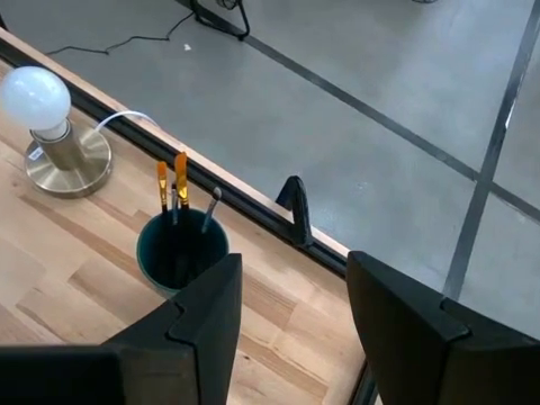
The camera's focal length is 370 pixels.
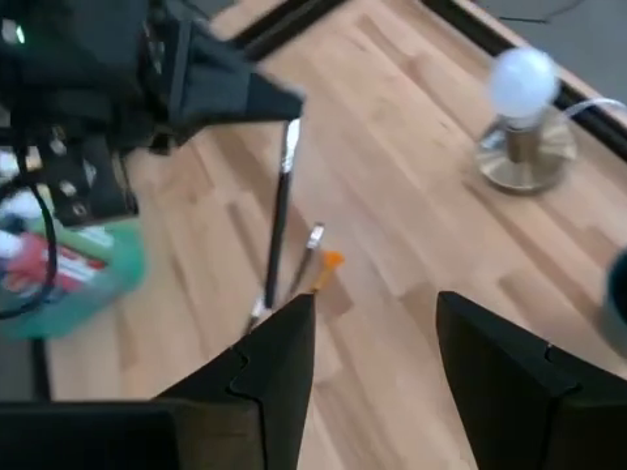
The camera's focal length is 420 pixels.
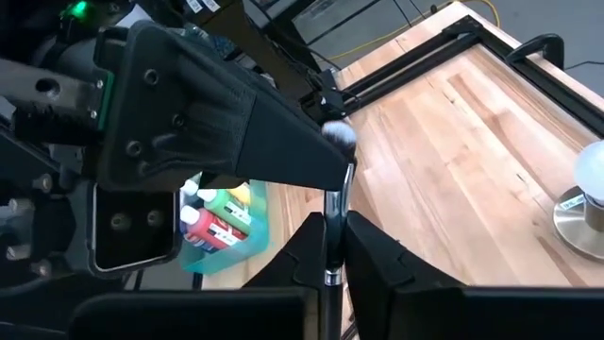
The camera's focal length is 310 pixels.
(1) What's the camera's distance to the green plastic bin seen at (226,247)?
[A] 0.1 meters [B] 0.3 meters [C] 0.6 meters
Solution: [C] 0.6 meters
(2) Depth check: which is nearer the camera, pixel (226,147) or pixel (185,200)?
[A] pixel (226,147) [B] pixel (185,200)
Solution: [A] pixel (226,147)
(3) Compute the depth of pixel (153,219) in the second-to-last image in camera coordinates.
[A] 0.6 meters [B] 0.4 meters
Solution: [A] 0.6 meters
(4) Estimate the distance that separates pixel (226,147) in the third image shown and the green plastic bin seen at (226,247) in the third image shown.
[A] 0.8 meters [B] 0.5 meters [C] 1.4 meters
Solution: [B] 0.5 meters
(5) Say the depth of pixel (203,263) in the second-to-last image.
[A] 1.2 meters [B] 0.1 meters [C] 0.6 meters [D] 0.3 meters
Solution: [C] 0.6 meters
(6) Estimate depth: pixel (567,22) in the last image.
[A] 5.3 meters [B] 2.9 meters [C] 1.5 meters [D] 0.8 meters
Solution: [C] 1.5 meters
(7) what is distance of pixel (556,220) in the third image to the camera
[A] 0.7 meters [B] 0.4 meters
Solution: [B] 0.4 meters
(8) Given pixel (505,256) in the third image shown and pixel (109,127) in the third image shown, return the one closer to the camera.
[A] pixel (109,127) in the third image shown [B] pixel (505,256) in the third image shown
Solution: [A] pixel (109,127) in the third image shown
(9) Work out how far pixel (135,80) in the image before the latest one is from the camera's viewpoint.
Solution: 0.2 meters.
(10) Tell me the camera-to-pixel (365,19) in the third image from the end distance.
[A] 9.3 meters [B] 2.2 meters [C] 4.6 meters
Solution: [B] 2.2 meters
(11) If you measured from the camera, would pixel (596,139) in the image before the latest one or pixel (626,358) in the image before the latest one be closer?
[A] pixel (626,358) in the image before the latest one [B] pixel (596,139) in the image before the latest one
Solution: [A] pixel (626,358) in the image before the latest one
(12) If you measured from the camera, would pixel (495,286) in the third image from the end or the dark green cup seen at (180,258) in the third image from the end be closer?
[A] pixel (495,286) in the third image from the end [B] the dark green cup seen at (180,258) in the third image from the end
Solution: [B] the dark green cup seen at (180,258) in the third image from the end
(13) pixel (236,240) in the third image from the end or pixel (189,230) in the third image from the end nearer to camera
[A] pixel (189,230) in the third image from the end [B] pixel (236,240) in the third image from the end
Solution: [A] pixel (189,230) in the third image from the end
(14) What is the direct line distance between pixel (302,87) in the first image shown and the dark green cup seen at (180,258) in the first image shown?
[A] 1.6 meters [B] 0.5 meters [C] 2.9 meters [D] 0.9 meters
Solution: [A] 1.6 meters
